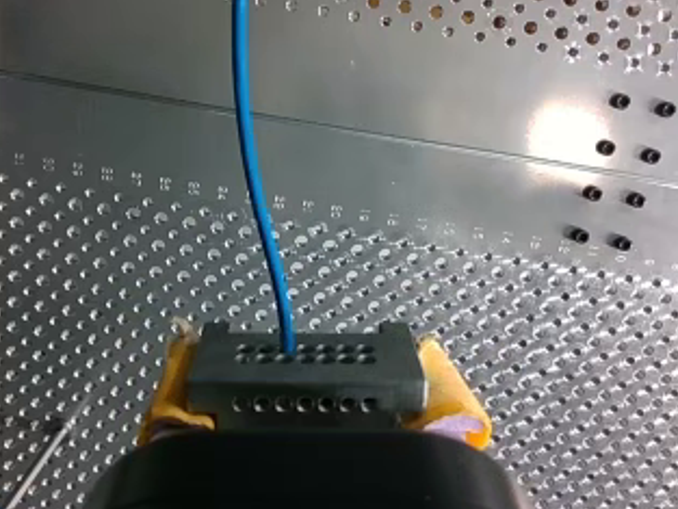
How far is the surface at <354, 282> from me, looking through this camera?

~46.7cm

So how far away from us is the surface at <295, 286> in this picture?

~46.7cm

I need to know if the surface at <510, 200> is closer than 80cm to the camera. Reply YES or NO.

YES

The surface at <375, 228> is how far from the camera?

~45.7cm

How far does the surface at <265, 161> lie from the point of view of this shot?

~44.1cm

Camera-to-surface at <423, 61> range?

~42.7cm

